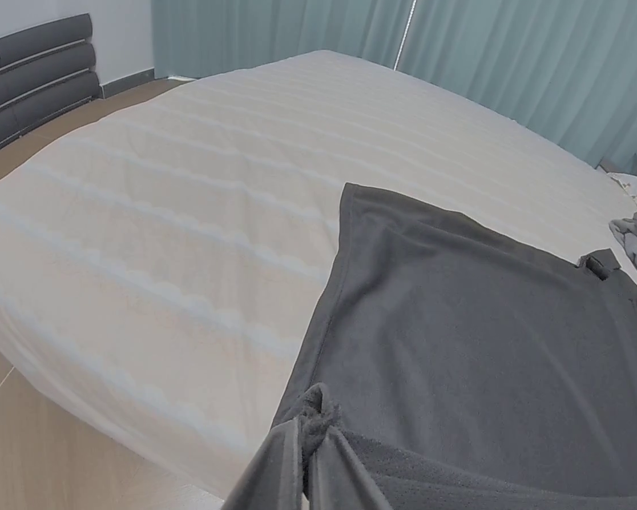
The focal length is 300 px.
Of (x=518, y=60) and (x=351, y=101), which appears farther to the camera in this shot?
(x=518, y=60)

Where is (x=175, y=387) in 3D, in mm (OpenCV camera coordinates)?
(-98, 90, 177)

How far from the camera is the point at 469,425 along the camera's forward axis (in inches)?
7.41

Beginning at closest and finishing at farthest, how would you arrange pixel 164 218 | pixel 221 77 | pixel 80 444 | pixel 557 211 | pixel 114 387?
pixel 114 387
pixel 164 218
pixel 80 444
pixel 557 211
pixel 221 77

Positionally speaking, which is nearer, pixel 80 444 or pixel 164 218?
pixel 164 218

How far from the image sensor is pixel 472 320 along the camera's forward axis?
0.260m

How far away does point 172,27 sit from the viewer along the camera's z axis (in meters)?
1.614

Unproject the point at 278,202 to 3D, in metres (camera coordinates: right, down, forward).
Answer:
(-0.044, -0.059, 0.325)

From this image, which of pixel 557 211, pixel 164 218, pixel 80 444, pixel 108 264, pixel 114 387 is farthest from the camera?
pixel 557 211

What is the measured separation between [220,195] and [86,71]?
1.979 metres

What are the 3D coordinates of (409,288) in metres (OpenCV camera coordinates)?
(0.085, 0.031, 0.270)

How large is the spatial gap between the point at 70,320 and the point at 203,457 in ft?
0.496

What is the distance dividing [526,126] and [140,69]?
2517mm

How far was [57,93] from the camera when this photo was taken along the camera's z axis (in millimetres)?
1210

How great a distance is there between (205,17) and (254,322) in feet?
7.095

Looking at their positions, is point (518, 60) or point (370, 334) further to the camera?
point (518, 60)

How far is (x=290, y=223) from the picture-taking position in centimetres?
30.6

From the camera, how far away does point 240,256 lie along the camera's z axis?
10.25 inches

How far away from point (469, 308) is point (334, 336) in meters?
0.144

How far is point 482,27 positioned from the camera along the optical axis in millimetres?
1145

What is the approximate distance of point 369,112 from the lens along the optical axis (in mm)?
620

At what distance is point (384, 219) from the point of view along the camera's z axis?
0.328 metres

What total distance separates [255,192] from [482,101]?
159.6 cm
